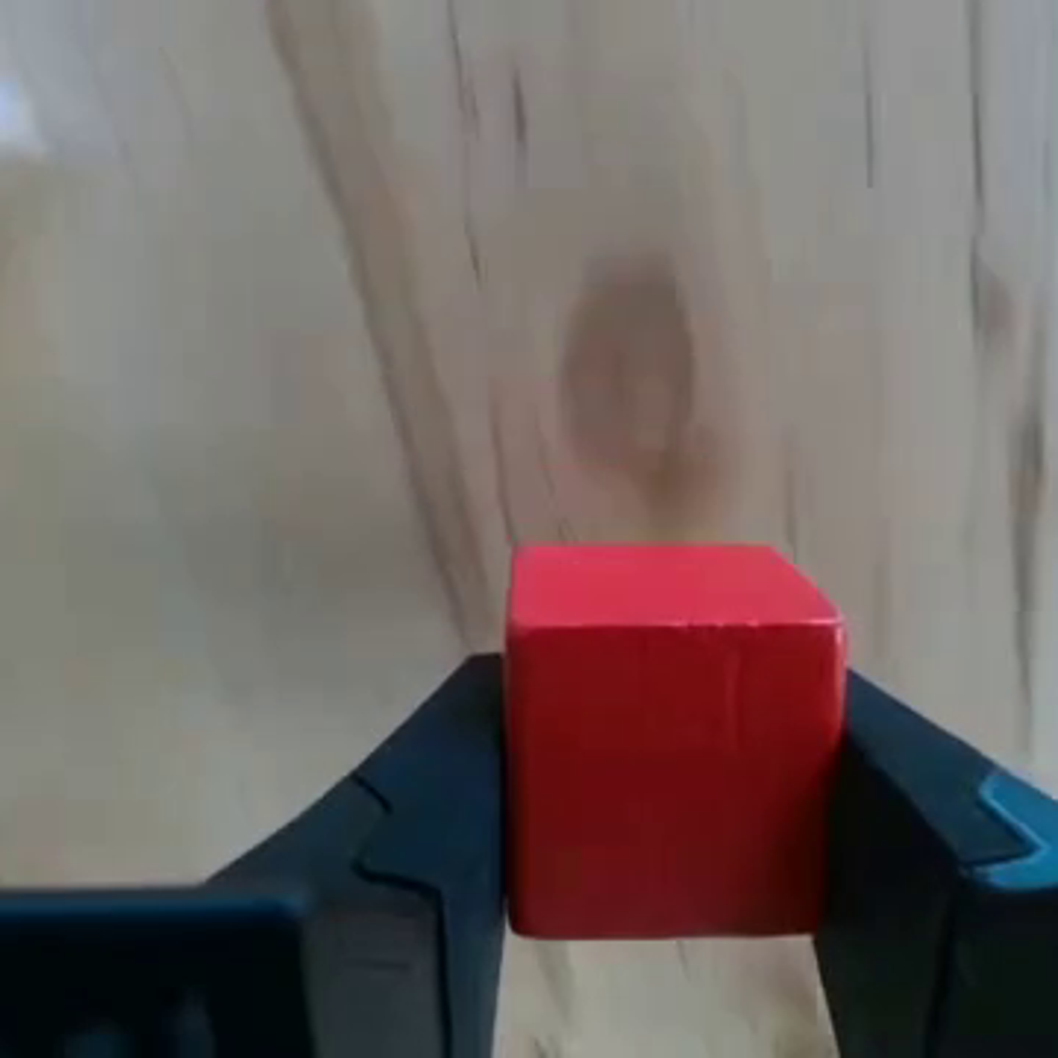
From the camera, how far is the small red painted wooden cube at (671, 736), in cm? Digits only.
8.2
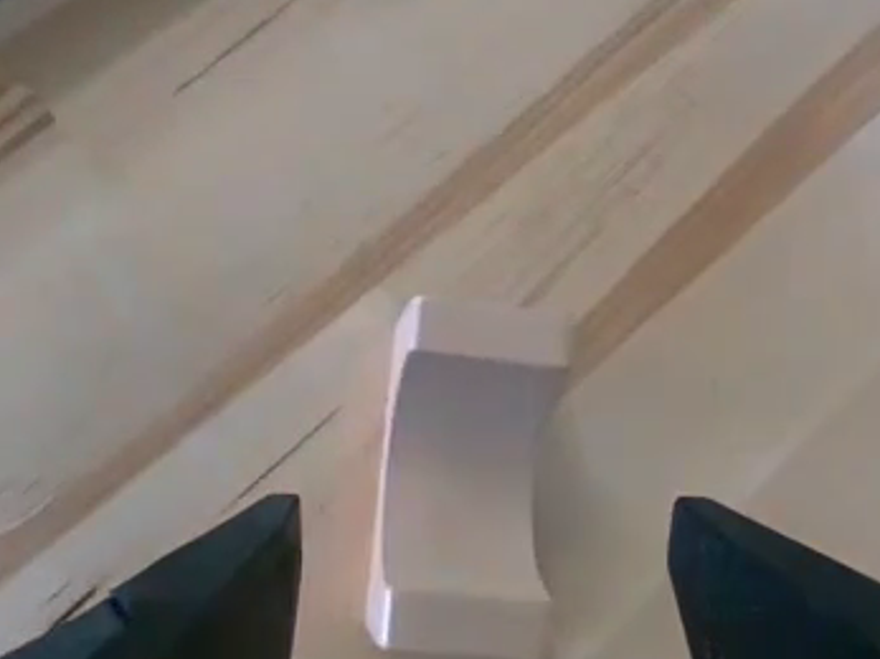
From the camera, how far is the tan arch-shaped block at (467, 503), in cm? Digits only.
16.6
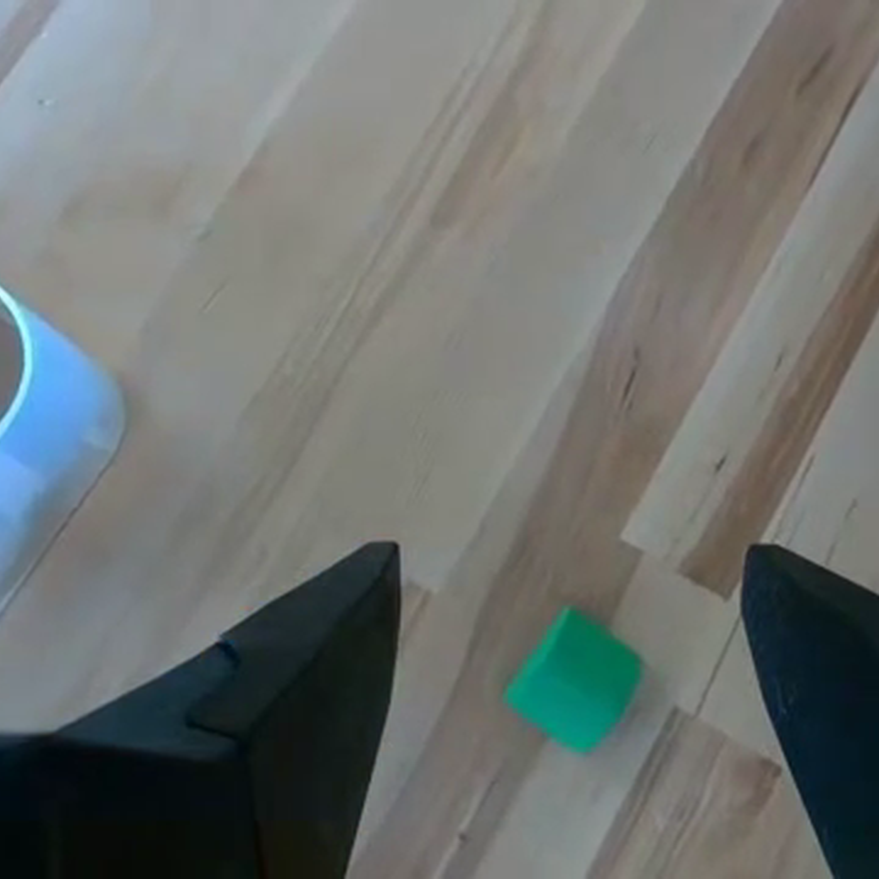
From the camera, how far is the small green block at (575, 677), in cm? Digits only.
25.3
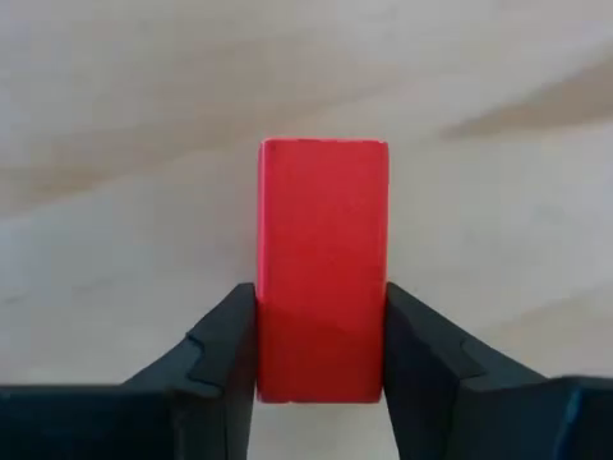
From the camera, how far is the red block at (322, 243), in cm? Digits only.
9.3
